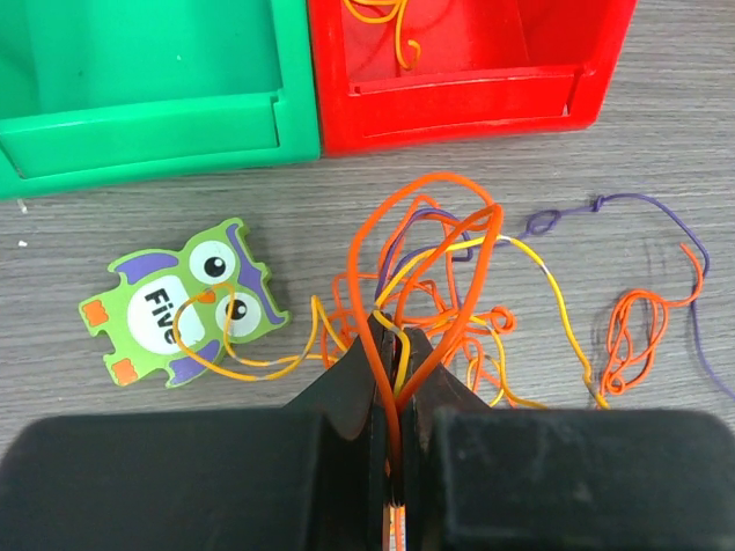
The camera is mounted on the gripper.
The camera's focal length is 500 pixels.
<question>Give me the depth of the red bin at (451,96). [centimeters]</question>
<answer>19.3 centimeters.</answer>
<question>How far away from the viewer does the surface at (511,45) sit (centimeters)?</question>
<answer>24.1 centimeters.</answer>
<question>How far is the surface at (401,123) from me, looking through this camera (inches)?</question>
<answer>7.7 inches.</answer>
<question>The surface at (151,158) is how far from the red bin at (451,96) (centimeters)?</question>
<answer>11.5 centimeters.</answer>
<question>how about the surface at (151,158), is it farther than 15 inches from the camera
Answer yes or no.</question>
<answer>No.</answer>
